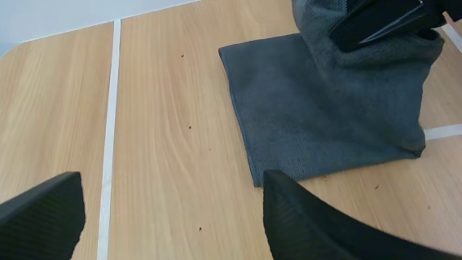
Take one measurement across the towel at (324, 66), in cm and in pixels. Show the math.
Real size ≈ 21.6 cm
Opposite edges: (230, 92), (440, 36)
Size in pixels = √((440 − 230)² + (92 − 36)²) = 217 px
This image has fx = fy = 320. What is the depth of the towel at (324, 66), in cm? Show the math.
Depth = focal length × real size / size in pixels = 320 × 21.6 / 217 = 31.9 cm
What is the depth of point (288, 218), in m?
0.090
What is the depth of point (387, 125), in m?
0.293
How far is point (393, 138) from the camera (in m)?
0.307
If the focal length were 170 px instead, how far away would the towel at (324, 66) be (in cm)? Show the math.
Depth = focal length × real size / size in pixels = 170 × 21.6 / 217 = 16.9 cm
